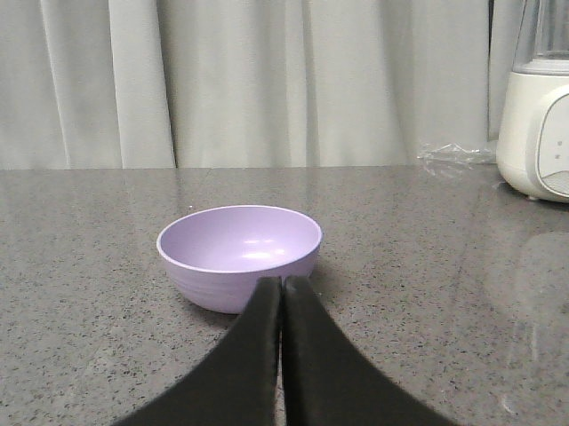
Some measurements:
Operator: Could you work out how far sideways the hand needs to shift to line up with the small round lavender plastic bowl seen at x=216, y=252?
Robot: 59 mm left
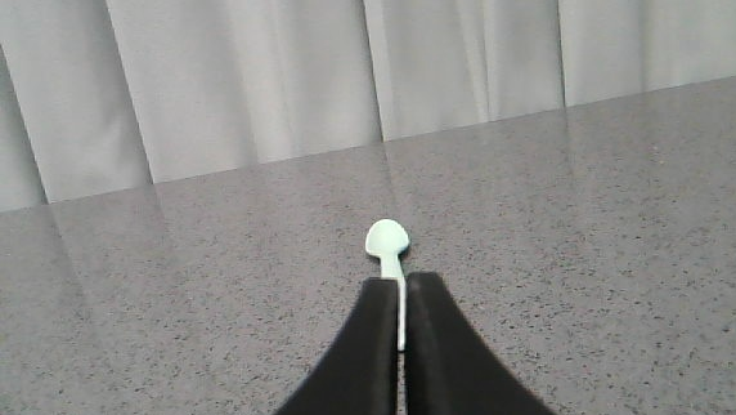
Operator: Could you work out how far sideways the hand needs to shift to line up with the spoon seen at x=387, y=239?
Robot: 2 mm left
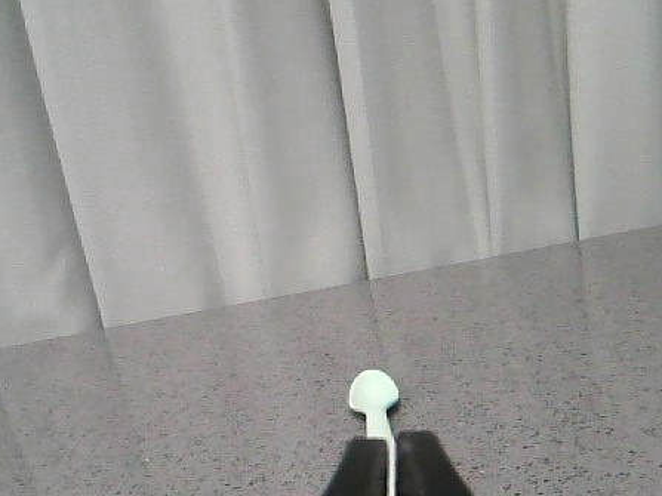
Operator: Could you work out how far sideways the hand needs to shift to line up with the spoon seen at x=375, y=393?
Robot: 2 mm left
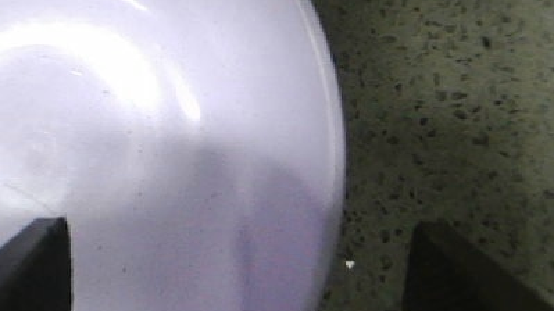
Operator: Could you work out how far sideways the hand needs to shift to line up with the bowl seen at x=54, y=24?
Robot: 46 mm left
